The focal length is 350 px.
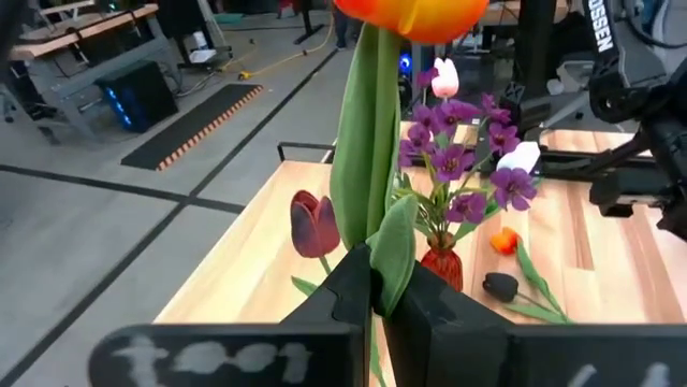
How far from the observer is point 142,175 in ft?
7.75

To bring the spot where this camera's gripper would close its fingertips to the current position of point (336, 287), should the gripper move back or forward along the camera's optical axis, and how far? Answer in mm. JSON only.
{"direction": "back", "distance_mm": 36}

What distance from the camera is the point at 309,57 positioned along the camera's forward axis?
3752 mm

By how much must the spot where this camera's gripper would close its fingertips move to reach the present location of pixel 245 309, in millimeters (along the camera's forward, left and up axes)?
(260, 117, -101)

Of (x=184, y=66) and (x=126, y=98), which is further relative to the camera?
(x=184, y=66)

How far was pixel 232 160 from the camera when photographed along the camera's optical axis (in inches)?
92.98

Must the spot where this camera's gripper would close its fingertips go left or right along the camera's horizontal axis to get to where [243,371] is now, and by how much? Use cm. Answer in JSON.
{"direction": "left", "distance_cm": 2.1}

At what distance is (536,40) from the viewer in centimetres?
53.9

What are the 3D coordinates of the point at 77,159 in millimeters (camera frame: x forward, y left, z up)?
(2679, 2089, 289)

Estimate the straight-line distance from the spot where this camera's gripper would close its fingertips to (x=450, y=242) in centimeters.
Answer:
35.9

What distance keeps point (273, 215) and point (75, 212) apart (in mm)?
2295

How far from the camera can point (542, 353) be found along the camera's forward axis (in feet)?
0.12

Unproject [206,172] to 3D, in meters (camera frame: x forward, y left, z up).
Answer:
(2.295, 0.921, 0.160)

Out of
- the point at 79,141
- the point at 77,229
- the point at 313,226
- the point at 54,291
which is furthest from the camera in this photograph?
the point at 79,141

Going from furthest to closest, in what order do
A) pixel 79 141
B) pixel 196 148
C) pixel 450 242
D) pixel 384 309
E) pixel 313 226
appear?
1. pixel 79 141
2. pixel 196 148
3. pixel 450 242
4. pixel 313 226
5. pixel 384 309

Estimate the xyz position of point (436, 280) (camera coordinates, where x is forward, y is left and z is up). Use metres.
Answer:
(0.077, -0.020, -0.018)

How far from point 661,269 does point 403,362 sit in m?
0.61

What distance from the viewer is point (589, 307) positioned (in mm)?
467

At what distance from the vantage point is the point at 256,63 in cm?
382.8

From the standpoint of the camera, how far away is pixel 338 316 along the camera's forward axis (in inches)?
2.41

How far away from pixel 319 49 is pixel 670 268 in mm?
3903

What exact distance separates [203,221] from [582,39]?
2.24 meters

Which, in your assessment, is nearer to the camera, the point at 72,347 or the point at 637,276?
the point at 637,276

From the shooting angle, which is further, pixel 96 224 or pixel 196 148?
pixel 196 148

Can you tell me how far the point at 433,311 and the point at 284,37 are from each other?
16.194 ft

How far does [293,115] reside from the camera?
9.058 feet

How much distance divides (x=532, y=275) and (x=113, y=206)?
236.2 cm
